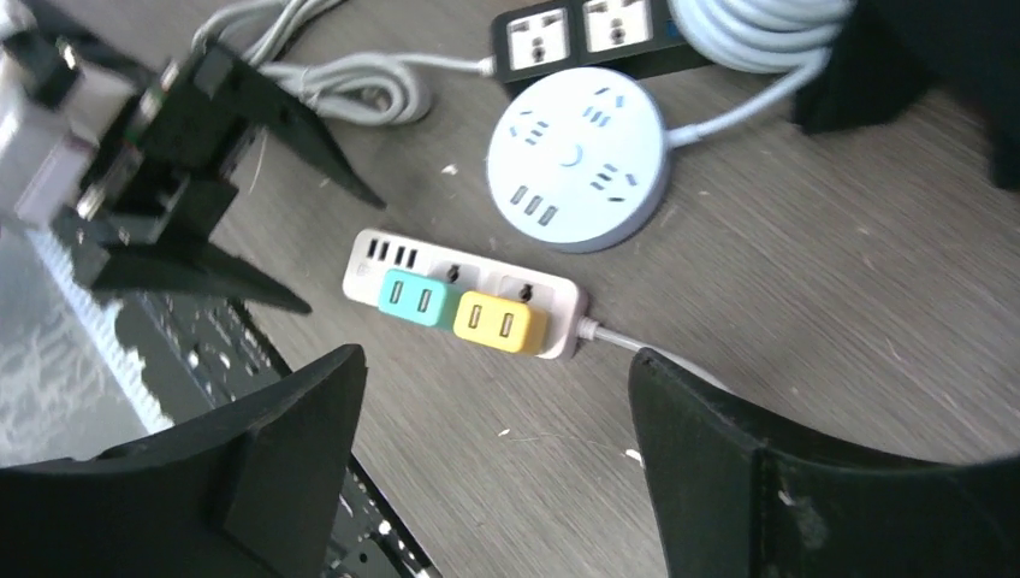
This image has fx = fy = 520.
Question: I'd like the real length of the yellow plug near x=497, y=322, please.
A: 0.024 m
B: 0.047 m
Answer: B

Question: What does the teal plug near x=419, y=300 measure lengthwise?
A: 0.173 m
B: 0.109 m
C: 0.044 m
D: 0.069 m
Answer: C

